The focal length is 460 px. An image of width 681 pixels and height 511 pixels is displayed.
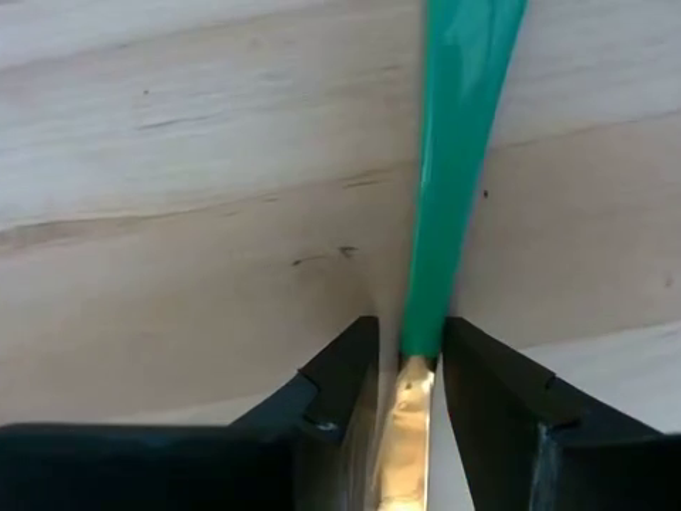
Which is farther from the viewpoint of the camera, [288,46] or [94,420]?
[94,420]

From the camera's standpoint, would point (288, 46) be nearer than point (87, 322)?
Yes

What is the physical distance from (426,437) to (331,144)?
6.7cm

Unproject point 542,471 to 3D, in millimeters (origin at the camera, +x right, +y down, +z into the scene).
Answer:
(24, 26, 54)

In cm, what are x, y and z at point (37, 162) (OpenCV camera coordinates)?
(-6.0, -1.8, 9.2)

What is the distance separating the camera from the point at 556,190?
8.2 cm

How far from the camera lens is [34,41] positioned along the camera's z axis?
85 mm

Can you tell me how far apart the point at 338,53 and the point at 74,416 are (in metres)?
0.103

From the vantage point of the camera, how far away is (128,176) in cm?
9.1

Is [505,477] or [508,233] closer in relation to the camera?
[505,477]

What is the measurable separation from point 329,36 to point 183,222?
45 millimetres

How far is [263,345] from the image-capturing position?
100 millimetres

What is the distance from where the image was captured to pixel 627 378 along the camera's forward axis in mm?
95

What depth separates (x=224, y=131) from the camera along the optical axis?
0.284 ft

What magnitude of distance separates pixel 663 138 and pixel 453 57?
0.040 meters

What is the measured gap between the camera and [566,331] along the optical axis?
0.093 meters

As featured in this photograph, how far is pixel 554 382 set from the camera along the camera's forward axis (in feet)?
0.229

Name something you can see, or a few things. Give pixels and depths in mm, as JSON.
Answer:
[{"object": "utensil", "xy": [463, 156], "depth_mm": 81}]
